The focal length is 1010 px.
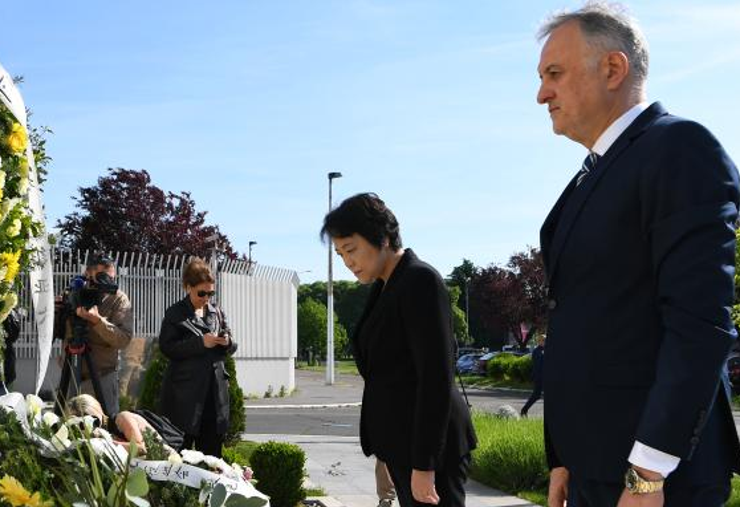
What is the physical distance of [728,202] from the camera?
2193 millimetres

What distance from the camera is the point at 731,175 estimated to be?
223 centimetres

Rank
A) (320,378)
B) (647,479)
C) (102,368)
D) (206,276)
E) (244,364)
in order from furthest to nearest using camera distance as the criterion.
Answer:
(320,378) → (244,364) → (102,368) → (206,276) → (647,479)

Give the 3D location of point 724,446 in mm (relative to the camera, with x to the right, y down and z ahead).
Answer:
(760, 418, 2266)

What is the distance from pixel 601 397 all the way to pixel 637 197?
0.45m

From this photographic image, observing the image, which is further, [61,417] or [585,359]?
[61,417]

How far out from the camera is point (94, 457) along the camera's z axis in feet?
5.85

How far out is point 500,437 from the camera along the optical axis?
10611mm

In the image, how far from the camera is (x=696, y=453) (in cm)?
221

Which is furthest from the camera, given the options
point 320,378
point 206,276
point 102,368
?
point 320,378

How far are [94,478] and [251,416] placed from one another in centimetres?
1826

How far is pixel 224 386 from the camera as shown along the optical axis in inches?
281

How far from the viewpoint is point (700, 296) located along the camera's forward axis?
82.5 inches

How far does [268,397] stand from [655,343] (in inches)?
927

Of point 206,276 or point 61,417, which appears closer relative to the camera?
point 61,417

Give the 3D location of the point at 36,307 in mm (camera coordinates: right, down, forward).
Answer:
(-1507, 243, 4448)

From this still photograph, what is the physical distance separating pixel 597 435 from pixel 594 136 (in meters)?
0.72

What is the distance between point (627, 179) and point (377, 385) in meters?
1.56

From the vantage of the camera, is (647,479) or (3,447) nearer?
(647,479)

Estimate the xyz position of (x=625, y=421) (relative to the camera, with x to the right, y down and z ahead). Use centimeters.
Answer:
(55, 37, 226)

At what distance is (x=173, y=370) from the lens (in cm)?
703

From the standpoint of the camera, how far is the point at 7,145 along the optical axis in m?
3.92

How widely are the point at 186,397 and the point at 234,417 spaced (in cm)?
379
